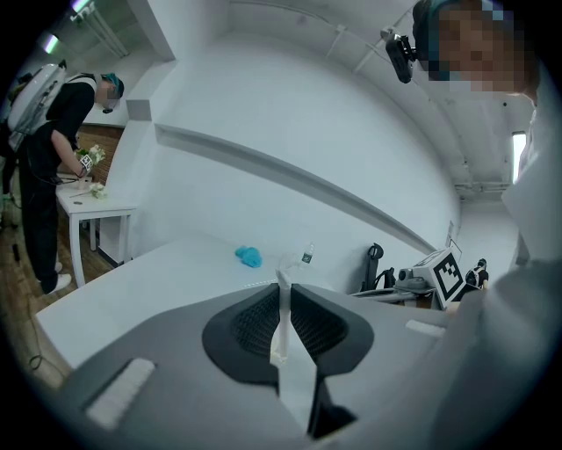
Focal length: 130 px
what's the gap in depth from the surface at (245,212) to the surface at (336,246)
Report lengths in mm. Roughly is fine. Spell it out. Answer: One hundred seventy-four millimetres.
